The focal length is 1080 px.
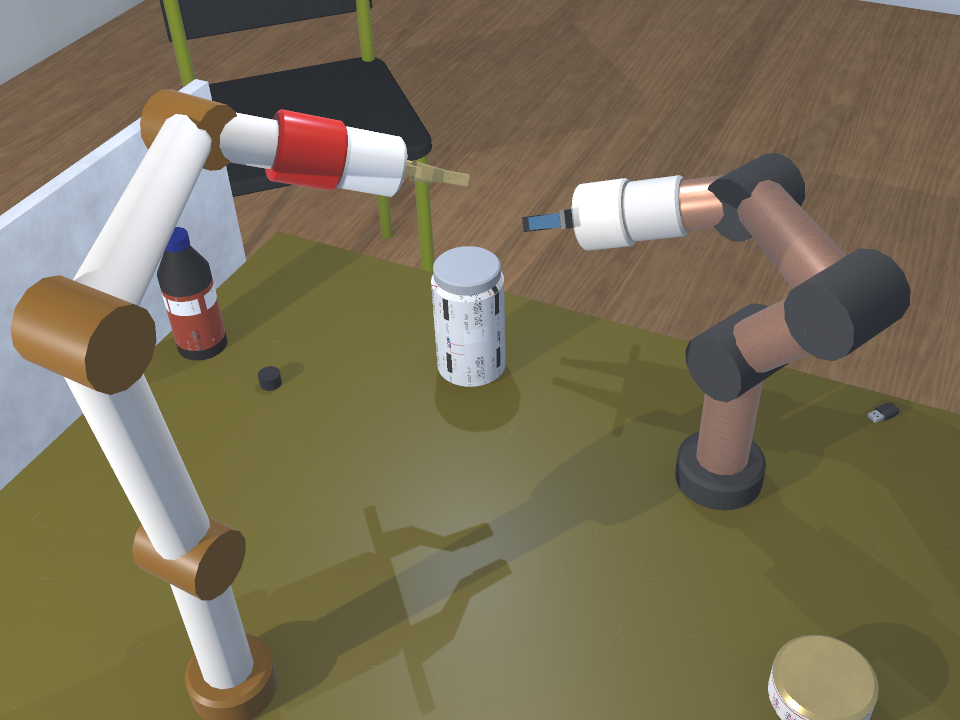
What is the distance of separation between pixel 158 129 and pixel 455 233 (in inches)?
68.64

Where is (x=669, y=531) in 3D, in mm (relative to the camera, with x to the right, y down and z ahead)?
(186, 168, 1059)

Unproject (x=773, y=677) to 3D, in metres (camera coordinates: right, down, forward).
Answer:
(0.244, 0.264, 0.899)

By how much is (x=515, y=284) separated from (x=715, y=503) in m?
1.440

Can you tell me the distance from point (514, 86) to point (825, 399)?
219.0cm

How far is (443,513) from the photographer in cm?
108.6

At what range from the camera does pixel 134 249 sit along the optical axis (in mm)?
707

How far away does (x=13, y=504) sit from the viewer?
111.3 centimetres

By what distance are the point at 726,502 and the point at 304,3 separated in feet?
5.095

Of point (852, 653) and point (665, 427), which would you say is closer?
point (852, 653)

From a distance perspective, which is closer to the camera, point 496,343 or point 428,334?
point 496,343

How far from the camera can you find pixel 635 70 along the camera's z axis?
3244mm

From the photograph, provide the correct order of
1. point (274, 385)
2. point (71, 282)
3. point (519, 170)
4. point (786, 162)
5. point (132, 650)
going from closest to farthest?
point (71, 282) → point (132, 650) → point (786, 162) → point (274, 385) → point (519, 170)

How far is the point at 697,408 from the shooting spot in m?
1.188

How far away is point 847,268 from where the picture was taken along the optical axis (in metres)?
0.846

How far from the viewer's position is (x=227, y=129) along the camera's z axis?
910mm

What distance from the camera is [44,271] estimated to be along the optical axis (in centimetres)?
120.9
